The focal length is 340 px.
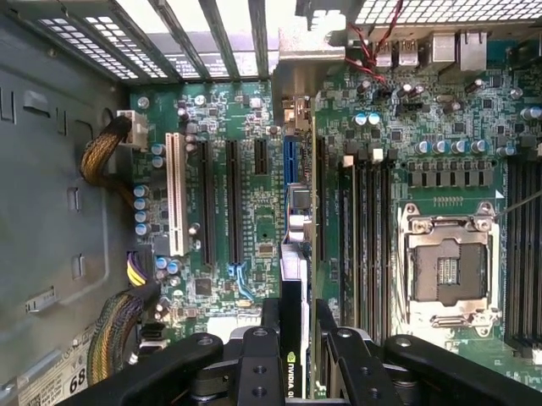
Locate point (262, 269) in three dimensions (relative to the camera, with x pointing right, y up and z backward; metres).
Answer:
(-0.006, -0.046, -0.247)

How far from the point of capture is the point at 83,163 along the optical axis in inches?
7.00

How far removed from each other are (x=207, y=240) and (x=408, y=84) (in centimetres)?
18.2

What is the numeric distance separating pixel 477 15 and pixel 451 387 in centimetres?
20.5

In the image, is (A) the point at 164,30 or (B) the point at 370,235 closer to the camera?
(A) the point at 164,30

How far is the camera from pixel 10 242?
0.14m

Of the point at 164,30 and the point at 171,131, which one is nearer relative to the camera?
the point at 164,30

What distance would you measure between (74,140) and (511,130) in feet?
0.96

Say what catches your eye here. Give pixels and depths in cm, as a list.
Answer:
- motherboard [255,212]: 24.4 cm

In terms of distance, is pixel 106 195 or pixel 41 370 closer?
pixel 41 370

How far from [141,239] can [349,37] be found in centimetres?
19.6

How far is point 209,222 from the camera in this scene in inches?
9.55

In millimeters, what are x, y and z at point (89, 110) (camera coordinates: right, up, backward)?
(-111, 59, -203)

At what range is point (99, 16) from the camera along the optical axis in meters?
0.14

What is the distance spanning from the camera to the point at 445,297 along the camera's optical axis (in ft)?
0.81

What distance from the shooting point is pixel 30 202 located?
15.2 centimetres

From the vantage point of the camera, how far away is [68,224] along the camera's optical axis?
180 mm

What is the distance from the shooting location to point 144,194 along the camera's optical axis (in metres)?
0.24
